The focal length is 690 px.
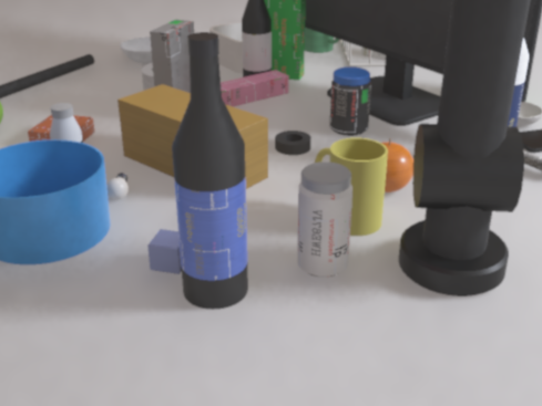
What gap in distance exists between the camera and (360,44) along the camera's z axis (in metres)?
1.366

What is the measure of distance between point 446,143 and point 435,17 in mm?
527

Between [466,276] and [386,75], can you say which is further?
[386,75]

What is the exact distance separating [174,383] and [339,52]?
113.3cm

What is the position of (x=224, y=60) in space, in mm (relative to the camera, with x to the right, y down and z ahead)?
(-104, -320, 1535)

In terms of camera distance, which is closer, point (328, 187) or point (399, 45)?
point (328, 187)

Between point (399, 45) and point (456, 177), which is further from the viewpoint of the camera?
point (399, 45)

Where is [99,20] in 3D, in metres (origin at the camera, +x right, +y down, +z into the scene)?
(-0.477, -0.508, 1.906)

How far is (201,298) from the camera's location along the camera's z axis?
772 mm

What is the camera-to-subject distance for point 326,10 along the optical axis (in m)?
1.421

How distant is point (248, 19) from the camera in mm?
1345

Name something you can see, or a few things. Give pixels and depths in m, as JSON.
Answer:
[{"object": "mug", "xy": [362, 179], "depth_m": 0.870}]

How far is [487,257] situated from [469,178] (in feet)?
0.390

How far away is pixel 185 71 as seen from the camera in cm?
124.6

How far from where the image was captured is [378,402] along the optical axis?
25.67 inches

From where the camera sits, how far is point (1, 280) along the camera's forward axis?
32.60 inches

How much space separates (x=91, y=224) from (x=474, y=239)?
470 mm

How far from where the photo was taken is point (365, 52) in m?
1.613
